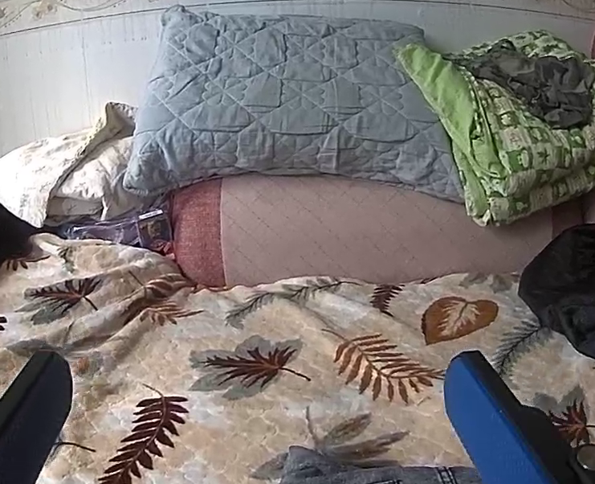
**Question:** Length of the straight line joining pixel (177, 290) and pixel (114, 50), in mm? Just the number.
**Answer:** 596

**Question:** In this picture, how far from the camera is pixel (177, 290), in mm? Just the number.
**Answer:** 826

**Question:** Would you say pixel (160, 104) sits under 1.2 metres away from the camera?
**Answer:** Yes.

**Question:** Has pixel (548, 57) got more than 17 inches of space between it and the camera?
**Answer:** Yes.

